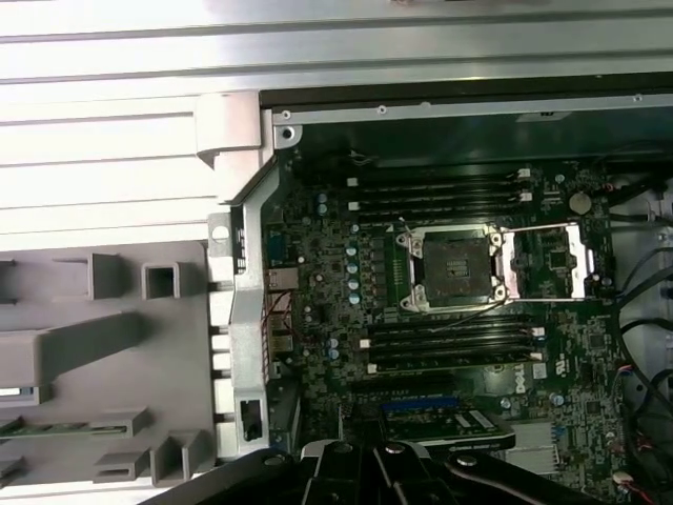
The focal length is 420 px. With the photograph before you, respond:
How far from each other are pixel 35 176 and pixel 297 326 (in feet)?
0.915

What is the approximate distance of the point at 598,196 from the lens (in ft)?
1.214

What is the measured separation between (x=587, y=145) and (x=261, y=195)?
26.7 centimetres

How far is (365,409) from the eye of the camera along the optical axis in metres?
0.357

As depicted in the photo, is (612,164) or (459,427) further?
(612,164)

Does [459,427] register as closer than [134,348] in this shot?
Yes

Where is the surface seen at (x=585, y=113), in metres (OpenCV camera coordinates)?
(0.140, -0.080, 0.231)

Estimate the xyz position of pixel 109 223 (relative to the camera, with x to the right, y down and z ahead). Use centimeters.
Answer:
(-20.6, -3.0, 38.0)

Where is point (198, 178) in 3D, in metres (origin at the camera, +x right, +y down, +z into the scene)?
(-0.125, -0.072, 0.383)

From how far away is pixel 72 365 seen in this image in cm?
27.1

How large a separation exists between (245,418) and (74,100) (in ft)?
1.136

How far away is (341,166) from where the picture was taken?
34.9 cm

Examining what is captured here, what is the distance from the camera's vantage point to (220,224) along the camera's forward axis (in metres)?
0.228

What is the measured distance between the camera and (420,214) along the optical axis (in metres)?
0.364

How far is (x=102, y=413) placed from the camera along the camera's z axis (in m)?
0.368

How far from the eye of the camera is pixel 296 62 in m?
0.388

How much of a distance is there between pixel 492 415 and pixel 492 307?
3.47 inches

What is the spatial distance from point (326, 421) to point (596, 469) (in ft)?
0.795

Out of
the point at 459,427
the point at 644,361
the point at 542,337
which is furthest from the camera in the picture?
the point at 644,361

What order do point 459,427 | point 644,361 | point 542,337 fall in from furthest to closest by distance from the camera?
1. point 644,361
2. point 542,337
3. point 459,427

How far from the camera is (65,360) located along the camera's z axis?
0.260m

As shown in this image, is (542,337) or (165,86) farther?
(165,86)

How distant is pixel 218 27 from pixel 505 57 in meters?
0.272
